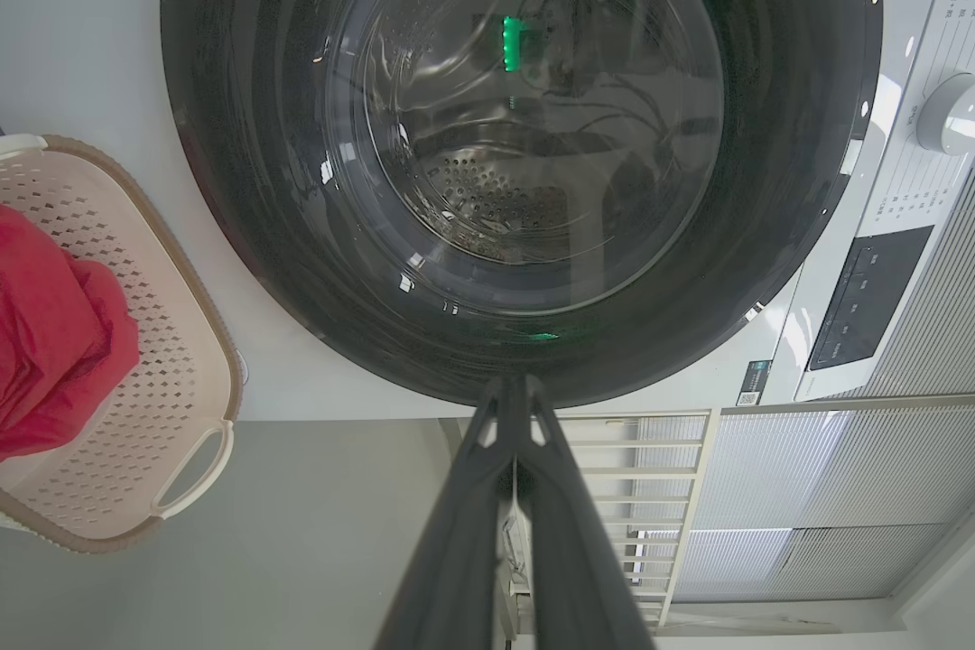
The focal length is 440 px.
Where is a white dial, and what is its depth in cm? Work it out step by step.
Pixel: (960, 116)
Endpoints: (949, 155), (970, 74)
Span in pixels = sqrt((970 - 949)^2 + (155 - 74)^2) = 84 px
Physical span ≈ 6.4 cm
Distance = focal length * physical span / span in pixels = 440 * 6.4 / 84 = 33.5 cm
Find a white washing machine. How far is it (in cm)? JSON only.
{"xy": [607, 197], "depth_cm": 40.7}
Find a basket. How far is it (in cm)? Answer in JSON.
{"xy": [81, 493], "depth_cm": 38.2}
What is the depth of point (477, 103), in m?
0.380
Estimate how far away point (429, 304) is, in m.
0.431
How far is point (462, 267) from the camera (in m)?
0.448
